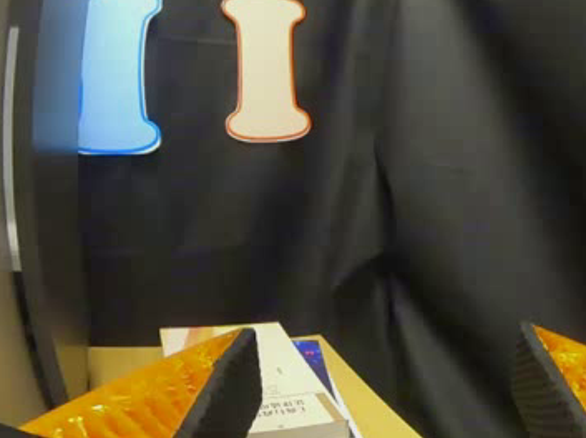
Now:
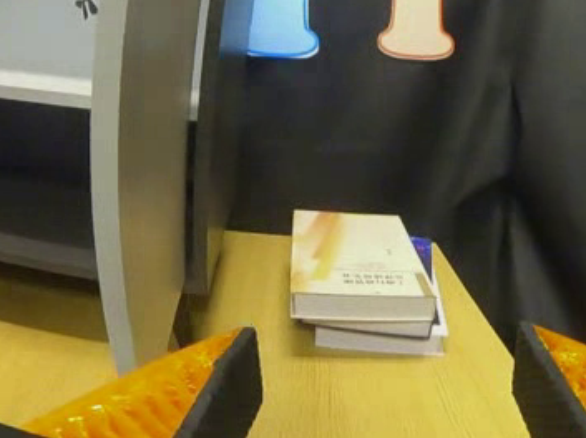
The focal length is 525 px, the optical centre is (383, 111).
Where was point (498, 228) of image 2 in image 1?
[382, 307]
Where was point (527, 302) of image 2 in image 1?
[430, 379]
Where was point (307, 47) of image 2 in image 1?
[148, 140]
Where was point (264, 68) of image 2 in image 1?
[102, 170]
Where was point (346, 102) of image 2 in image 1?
[197, 197]
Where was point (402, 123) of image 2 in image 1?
[261, 212]
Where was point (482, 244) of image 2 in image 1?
[368, 325]
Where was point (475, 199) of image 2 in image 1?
[353, 282]
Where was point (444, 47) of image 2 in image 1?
[299, 124]
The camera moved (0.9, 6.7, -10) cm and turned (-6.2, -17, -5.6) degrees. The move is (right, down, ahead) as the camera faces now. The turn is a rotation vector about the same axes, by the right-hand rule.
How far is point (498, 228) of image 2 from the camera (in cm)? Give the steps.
Match in image 1: (382, 307)
Lens distortion: too large to triangulate
Depth ≈ 115.7 cm
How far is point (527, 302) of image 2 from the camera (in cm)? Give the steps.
Match in image 1: (430, 379)
Lens distortion: too large to triangulate
Depth ≈ 103.7 cm
